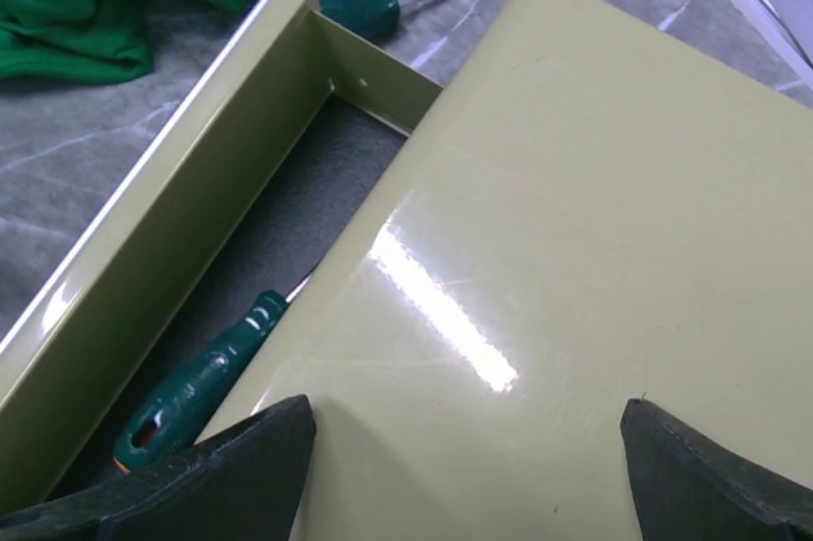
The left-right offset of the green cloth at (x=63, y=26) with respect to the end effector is 22.6 cm to the left.
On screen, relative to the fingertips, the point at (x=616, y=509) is lower.
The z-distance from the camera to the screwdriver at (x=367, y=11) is 34.0 cm.
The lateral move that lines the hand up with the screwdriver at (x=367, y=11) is 6.5 cm to the left.
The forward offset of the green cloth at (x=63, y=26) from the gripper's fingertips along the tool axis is 25.3 cm.
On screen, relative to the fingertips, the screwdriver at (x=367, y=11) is higher.
